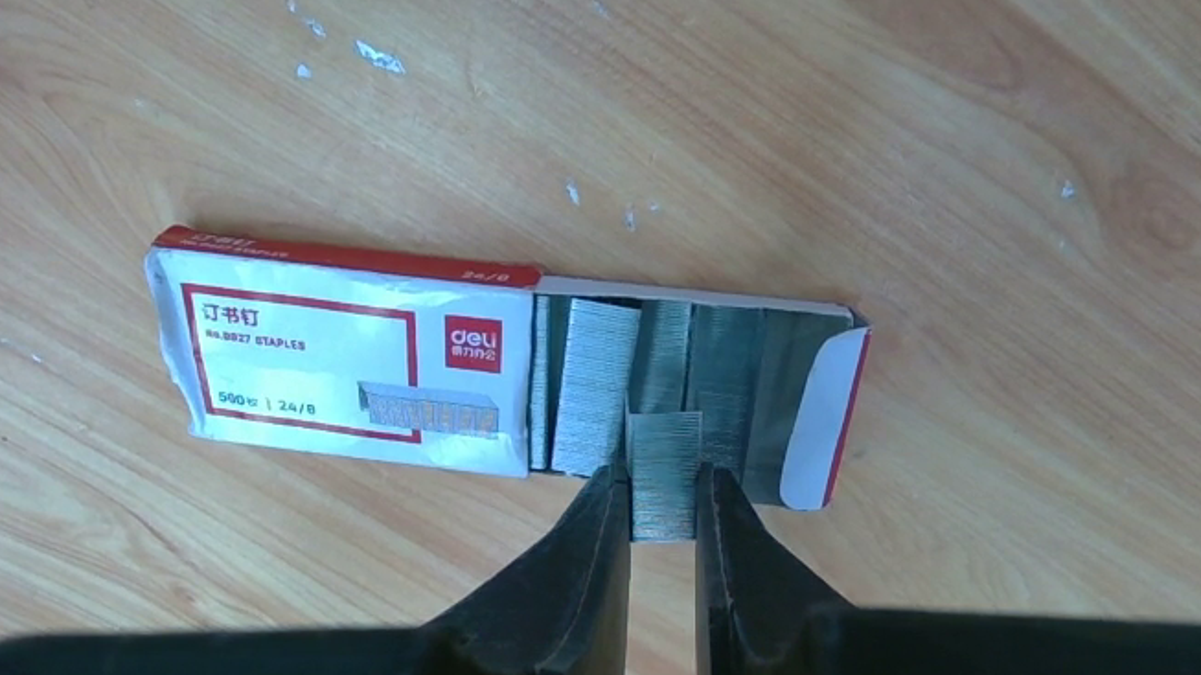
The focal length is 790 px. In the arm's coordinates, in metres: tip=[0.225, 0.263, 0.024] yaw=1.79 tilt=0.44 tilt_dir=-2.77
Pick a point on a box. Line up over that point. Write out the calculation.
Box: pixel (348, 352)
Spot straight below the gripper: (633, 453)
Error right in the image ≈ -0.049 m
Error up in the image ≈ 0.027 m
Image right, in the arm's axes = (cos(yaw), sin(yaw)) = (cos(1.79), sin(1.79)) = (-0.217, 0.976)
Image up, in the arm's axes = (-sin(yaw), cos(yaw)) = (-0.976, -0.217)
Move = error right × image right + error up × image up = -0.049 × (-0.217, 0.976) + 0.027 × (-0.976, -0.217) = (-0.016, -0.054) m
Goal = tip + move = (0.225, 0.263) + (-0.016, -0.054) = (0.209, 0.209) m
Distance to move = √((-0.016)² + (-0.054)²) = 0.056 m
Lined up to begin with (within 0.02 m)? 0.056 ≥ 0.02, so no
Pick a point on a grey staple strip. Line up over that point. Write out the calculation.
Grey staple strip: pixel (604, 324)
Spot straight below the gripper: (633, 453)
Error right in the image ≈ -0.003 m
Error up in the image ≈ 0.032 m
Image right, in the arm's axes = (cos(yaw), sin(yaw)) = (cos(1.79), sin(1.79)) = (-0.217, 0.976)
Image up, in the arm's axes = (-sin(yaw), cos(yaw)) = (-0.976, -0.217)
Move = error right × image right + error up × image up = -0.003 × (-0.217, 0.976) + 0.032 × (-0.976, -0.217) = (-0.031, -0.010) m
Goal = tip + move = (0.225, 0.263) + (-0.031, -0.010) = (0.194, 0.253) m
Distance to move = √((-0.031)² + (-0.010)²) = 0.033 m
Lined up to begin with (within 0.02 m)? 0.033 ≥ 0.02, so no
